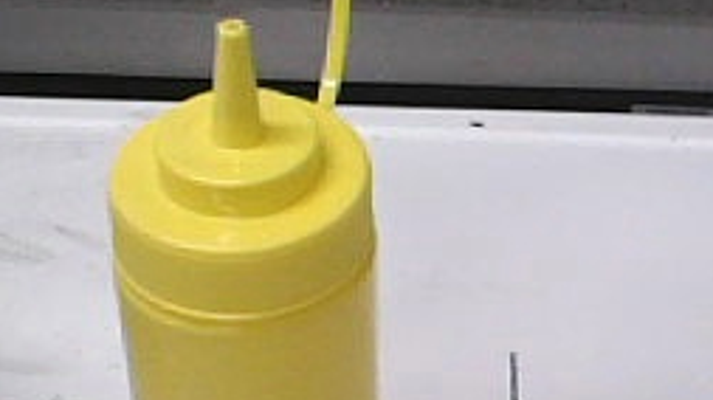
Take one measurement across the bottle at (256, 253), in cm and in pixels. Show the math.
Real span: about 5.8 cm
Edge pixels: (118, 257), (374, 251)
Apparent span = sqrt((374 - 118)^2 + (257 - 251)^2) = 256 px
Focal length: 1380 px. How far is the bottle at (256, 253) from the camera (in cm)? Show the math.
Depth = focal length * real span / apparent span = 1380 * 5.8 / 256 = 31.3 cm
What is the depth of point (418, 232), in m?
0.546
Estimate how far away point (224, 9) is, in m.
0.575
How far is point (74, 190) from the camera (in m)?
0.561
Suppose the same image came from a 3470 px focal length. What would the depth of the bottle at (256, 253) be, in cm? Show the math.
Depth = focal length * real span / apparent span = 3470 * 5.8 / 256 = 78.6 cm
